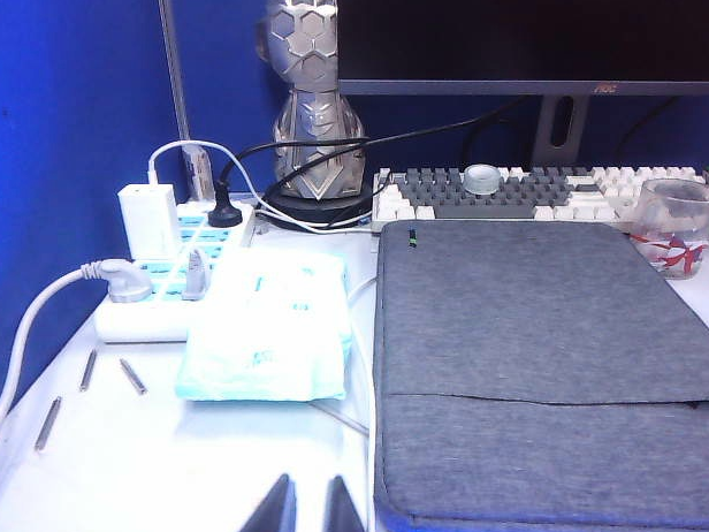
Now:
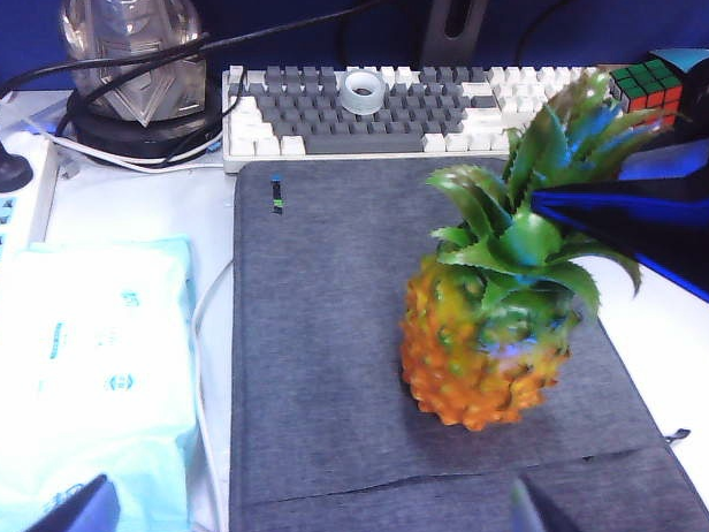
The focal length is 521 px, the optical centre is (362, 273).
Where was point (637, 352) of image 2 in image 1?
out of view
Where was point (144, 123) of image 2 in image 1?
[317, 198]
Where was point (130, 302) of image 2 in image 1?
[307, 273]
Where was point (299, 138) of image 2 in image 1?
[430, 207]
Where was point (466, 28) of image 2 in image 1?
[568, 140]
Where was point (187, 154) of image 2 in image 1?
[344, 222]
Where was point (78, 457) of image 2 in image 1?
[271, 337]
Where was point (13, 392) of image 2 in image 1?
[230, 303]
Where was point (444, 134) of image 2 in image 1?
[552, 206]
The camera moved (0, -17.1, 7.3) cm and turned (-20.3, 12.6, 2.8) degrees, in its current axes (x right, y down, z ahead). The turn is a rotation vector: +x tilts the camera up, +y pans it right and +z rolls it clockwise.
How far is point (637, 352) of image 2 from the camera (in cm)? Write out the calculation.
Match in image 1: out of view, so can't triangulate
Depth: about 41.6 cm
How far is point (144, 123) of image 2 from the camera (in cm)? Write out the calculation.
Match in image 1: (317, 198)
Lens distortion: small
With the camera's turn undone = (317, 198) rotated by (20.3, -12.6, -2.8) degrees = (173, -14)
Shift in y = -14 - 123 = -137 px
Pixels from centre = -14 - 273 = -287 px
Depth = (focal length * move down - pixels from centre * move ahead) / shift = (521 * (-17.1) - (-287) * 7.3) / (-137) = (-8909.1 - (-2095.1)) / (-137) = -6814 / (-137) = 49.7 cm
